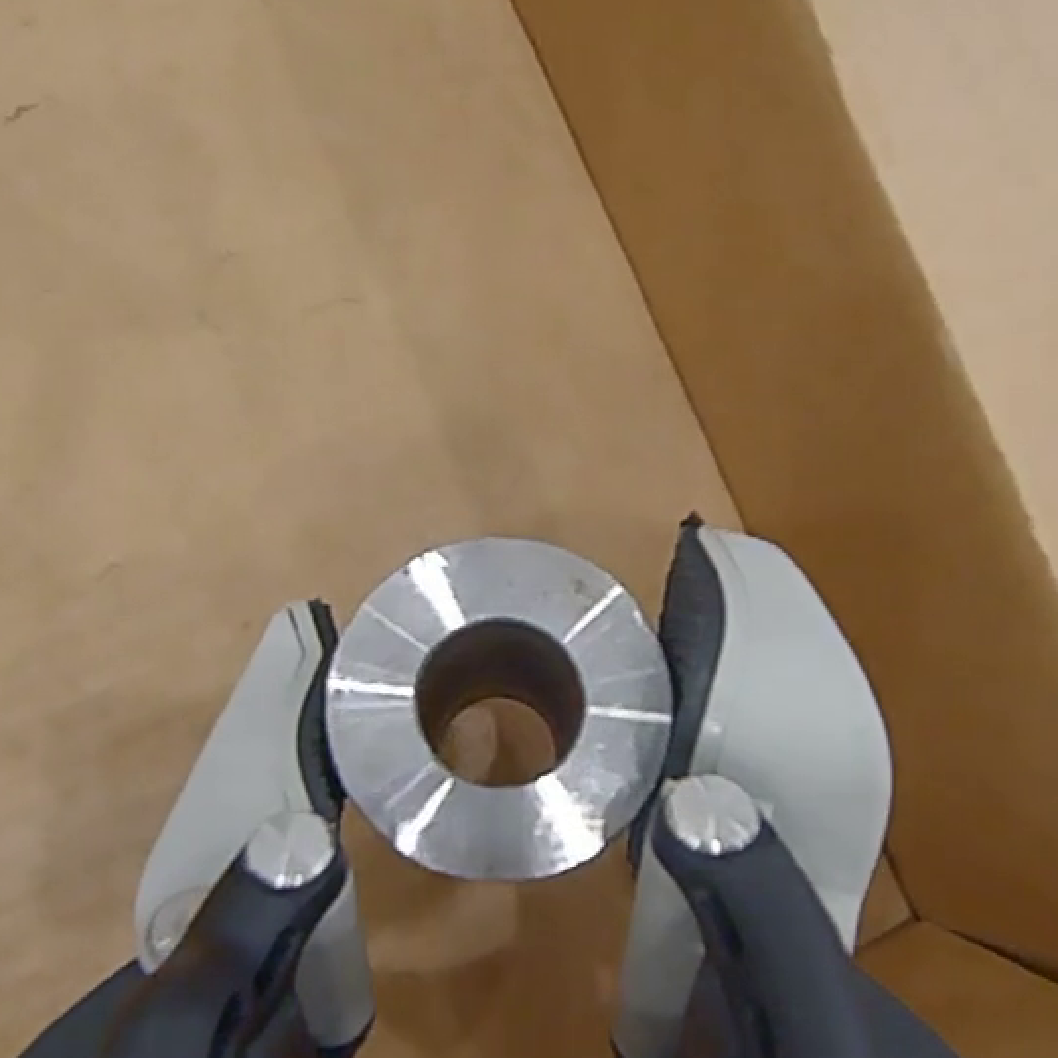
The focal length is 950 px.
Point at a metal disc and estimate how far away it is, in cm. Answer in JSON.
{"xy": [482, 620], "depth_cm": 11.3}
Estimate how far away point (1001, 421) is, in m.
0.111
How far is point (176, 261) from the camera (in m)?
0.167
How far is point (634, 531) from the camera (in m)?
0.172
